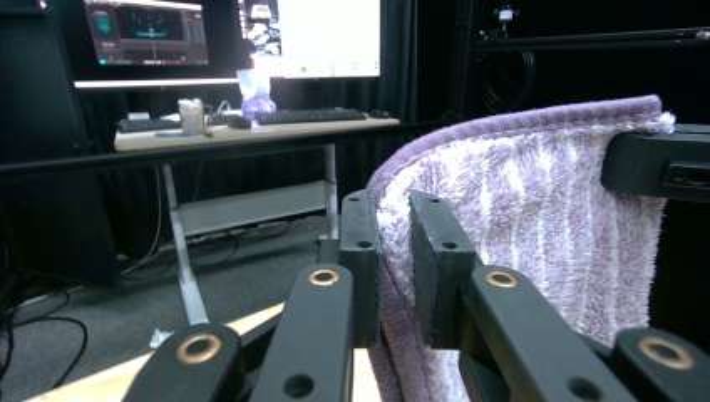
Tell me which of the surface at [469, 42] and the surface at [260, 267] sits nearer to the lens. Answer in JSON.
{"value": "surface at [469, 42]"}
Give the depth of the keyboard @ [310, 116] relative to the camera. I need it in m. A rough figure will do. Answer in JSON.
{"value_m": 1.5}
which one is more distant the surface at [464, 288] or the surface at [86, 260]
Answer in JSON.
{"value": "surface at [86, 260]"}
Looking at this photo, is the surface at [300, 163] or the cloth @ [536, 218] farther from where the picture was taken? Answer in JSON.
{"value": "surface at [300, 163]"}
